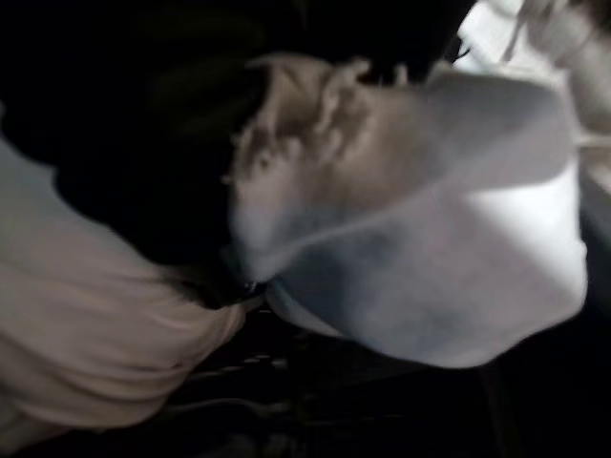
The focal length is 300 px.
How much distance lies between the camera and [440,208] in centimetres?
6.3

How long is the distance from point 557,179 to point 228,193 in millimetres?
65

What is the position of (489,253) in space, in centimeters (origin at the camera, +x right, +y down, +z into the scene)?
(4.4, 0.2, 6.7)

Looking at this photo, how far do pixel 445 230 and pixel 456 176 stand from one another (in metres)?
0.012

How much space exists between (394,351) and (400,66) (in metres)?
0.064

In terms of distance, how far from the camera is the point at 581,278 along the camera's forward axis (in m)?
0.069

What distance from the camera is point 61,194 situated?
0.230ft

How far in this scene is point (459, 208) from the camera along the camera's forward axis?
0.205ft

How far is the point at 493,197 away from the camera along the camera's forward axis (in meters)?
0.061

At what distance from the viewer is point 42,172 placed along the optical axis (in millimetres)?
85

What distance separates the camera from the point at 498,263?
0.220ft

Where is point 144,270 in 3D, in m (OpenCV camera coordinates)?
(-0.042, 0.008, 0.087)

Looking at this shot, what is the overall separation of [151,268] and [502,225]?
0.289 feet

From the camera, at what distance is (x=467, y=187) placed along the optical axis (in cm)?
6.1

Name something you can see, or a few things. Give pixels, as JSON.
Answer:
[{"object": "white garment", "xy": [430, 259]}, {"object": "pale pink cloth", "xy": [87, 325]}]
